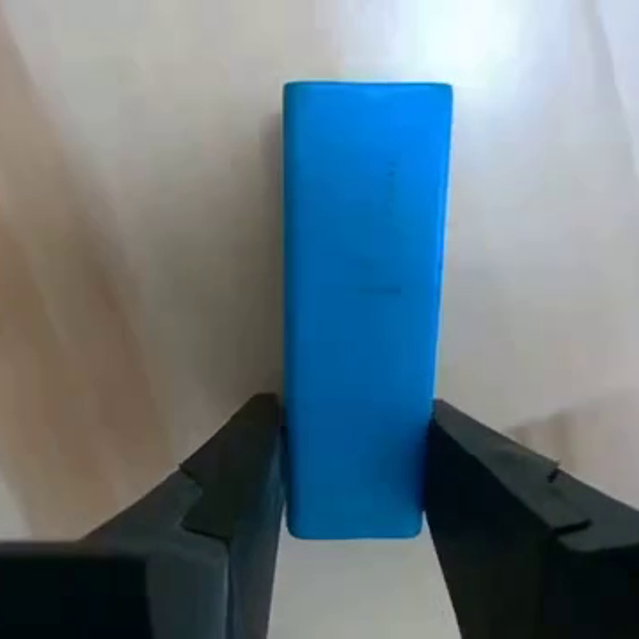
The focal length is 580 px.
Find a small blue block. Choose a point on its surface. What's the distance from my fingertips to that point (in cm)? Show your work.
Where the fingertips would meet: at (356, 422), depth ≈ 10.9 cm
Small blue block: at (364, 130), depth ≈ 8.3 cm
Ahead = object depth − fingertip depth = 8.3 − 10.9 = -2.6 cm
Right of the fingertips ≈ -0.1 cm
Down from the fingertips ≈ -4.7 cm
Total distance = √(ahead² + right² + down²) = √((-2.6)² + (-0.1)² + (-4.7)²) = 5.4 cm
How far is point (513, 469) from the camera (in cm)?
7.4
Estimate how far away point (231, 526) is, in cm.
6.4
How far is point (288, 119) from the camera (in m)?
0.084
